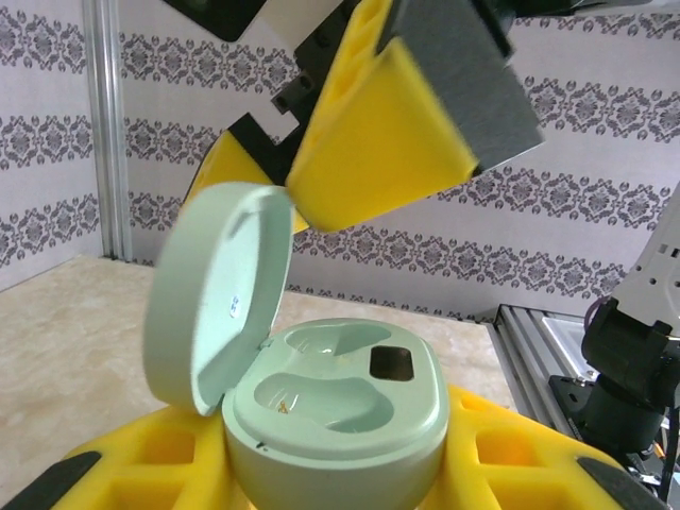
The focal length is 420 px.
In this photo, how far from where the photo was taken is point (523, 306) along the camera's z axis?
0.73 meters

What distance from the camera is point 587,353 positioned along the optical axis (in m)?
0.41

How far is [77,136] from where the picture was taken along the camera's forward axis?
686mm

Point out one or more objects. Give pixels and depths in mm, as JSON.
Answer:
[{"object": "charging case", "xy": [330, 415], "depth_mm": 79}]

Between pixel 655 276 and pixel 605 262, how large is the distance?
0.36 metres

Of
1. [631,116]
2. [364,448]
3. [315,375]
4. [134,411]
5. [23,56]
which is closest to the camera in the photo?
[364,448]

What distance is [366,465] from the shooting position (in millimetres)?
65

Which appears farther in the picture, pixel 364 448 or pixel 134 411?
pixel 134 411

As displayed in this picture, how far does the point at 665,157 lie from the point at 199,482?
2.573 ft

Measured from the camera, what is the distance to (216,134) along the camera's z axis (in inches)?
28.31

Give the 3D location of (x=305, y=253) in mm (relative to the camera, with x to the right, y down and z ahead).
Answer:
(-50, -9, 765)

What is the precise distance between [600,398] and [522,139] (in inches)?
16.64

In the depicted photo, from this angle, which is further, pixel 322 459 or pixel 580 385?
pixel 580 385

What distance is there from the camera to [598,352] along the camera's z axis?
40.2 cm

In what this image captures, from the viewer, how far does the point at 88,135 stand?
71.2cm

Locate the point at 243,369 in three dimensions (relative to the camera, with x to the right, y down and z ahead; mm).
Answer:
(-19, 24, 90)

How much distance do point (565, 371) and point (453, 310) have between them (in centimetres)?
22.5

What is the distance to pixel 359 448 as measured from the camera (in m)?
0.07
